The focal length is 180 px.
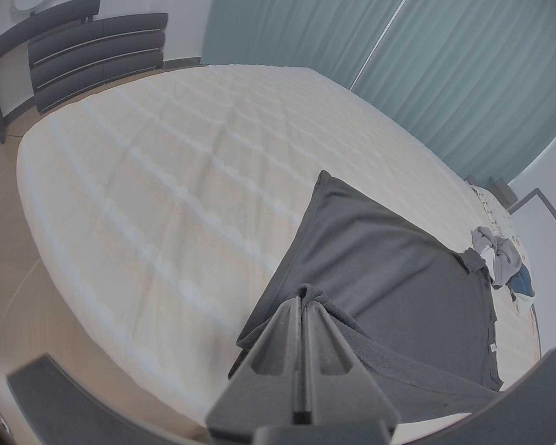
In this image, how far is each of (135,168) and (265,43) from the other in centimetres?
187.8

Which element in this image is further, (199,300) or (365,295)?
(365,295)

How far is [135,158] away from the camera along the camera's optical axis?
0.714ft

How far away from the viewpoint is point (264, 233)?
0.23 metres

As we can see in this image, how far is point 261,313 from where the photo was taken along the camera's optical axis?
0.17 metres

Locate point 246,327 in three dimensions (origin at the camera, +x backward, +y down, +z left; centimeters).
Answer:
(-16.0, 9.8, 3.1)

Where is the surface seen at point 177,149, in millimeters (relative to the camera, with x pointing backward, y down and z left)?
(-249, -106, 155)

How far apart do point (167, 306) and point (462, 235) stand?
0.75 meters

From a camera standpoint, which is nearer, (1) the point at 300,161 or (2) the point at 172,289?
(2) the point at 172,289

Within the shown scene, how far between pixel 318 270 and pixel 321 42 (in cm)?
172.8

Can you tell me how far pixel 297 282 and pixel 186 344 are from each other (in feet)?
0.41

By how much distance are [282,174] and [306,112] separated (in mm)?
311

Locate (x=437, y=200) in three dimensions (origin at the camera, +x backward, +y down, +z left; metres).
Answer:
(-0.474, -0.068, -0.533)

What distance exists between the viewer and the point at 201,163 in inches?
9.80

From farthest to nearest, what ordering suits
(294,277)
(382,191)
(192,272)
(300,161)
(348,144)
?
(348,144) → (382,191) → (300,161) → (294,277) → (192,272)

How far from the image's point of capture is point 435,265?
0.913ft

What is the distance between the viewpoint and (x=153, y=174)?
214 millimetres

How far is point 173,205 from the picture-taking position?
0.20 m

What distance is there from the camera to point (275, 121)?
0.38 meters

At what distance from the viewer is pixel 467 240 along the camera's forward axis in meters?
0.41

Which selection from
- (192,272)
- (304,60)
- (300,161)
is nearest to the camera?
(192,272)

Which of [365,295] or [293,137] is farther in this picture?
[293,137]

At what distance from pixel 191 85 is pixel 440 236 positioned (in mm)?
740
